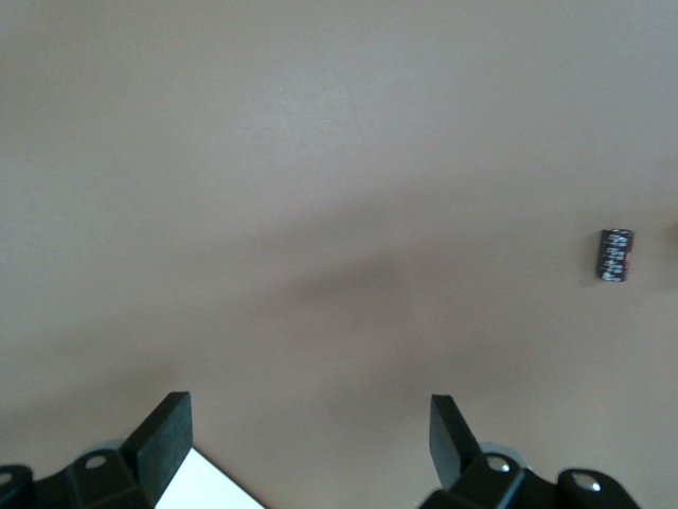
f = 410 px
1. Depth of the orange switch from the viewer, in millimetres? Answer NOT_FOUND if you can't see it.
NOT_FOUND
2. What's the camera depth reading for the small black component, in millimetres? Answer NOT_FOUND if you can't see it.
As far as I can tell, the small black component is 485 millimeters from the camera.
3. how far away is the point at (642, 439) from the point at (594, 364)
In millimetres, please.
The vector from the point at (594, 364) to the point at (642, 439) has a length of 146 millimeters.
